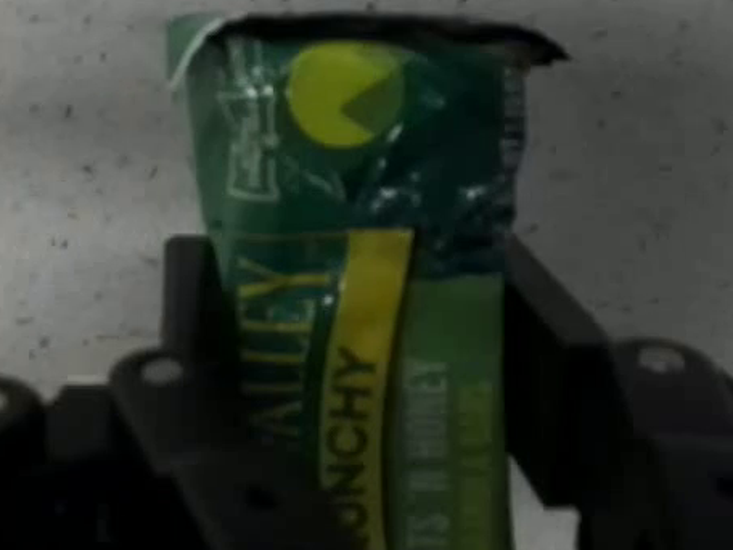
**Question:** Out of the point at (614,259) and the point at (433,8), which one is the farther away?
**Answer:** The point at (614,259) is further away.

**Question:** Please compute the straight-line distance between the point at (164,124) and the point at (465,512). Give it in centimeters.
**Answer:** Approximately 11.4 centimeters.

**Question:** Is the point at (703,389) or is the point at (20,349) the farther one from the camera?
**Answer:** My answer is the point at (20,349).

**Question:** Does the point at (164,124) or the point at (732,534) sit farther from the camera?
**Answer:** The point at (164,124).

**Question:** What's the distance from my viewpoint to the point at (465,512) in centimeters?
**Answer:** Its depth is about 15.5 centimeters.

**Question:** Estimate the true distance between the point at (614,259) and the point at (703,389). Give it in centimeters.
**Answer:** About 15.2 centimeters apart.

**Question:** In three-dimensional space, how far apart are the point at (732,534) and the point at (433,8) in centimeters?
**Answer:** I get 16.1 centimeters.

